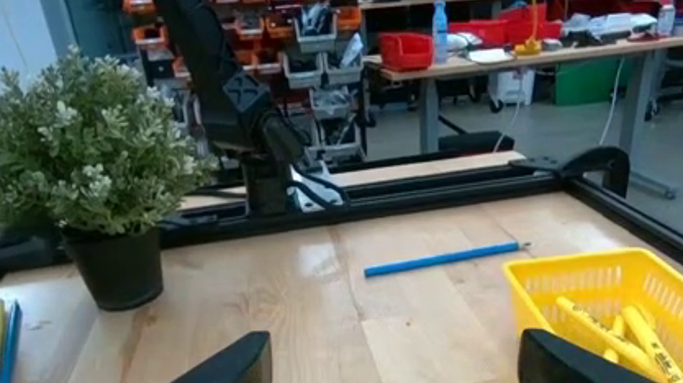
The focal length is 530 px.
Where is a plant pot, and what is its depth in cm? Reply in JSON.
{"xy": [117, 259], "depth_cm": 45.7}
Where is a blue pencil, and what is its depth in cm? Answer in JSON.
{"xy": [506, 247], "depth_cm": 53.8}
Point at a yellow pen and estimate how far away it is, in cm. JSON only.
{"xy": [641, 329], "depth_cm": 36.0}
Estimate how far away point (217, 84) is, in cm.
53.1
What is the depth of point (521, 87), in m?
4.893
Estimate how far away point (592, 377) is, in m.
0.080
